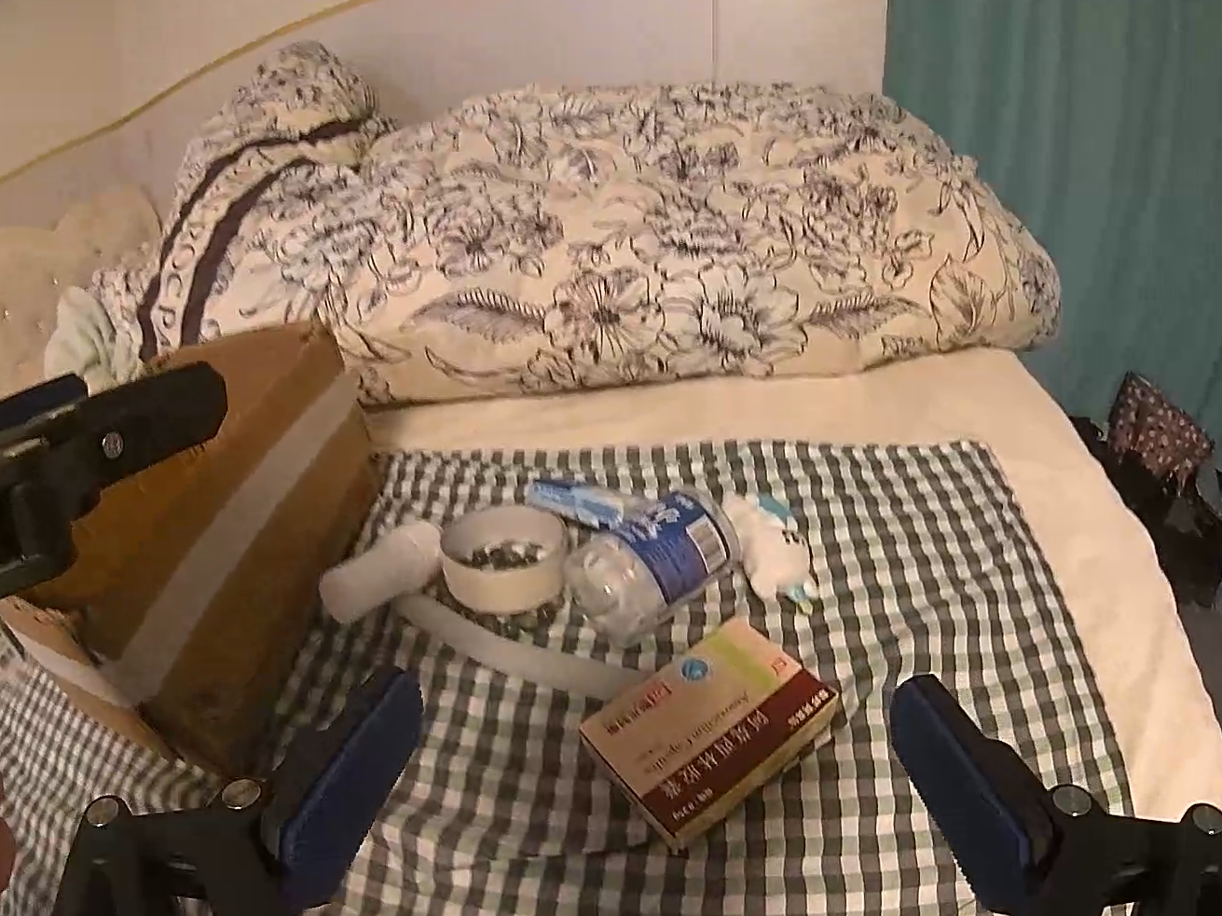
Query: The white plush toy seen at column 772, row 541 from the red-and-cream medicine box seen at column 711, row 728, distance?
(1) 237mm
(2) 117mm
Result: 2
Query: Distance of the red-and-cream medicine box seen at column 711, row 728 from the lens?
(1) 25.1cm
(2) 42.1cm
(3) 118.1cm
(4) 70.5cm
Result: 1
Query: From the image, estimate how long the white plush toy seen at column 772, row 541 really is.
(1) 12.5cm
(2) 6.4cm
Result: 2
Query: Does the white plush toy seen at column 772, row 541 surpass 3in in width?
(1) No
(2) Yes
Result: 1
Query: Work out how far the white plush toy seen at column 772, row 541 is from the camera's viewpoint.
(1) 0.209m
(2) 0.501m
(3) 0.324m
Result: 3
